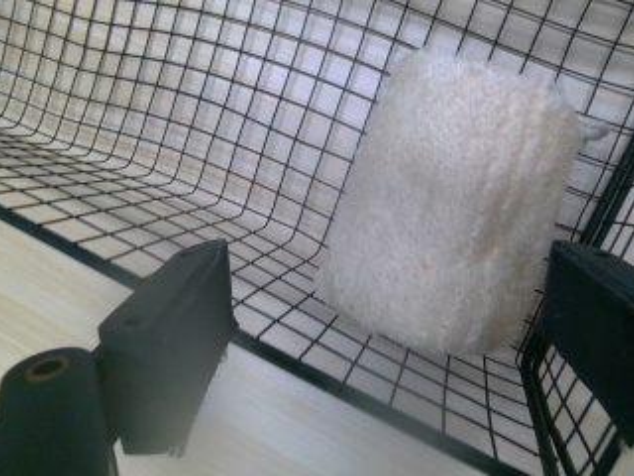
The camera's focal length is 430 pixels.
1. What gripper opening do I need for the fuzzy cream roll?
60 mm
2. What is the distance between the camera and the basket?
211 mm
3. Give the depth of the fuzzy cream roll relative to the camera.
112 mm
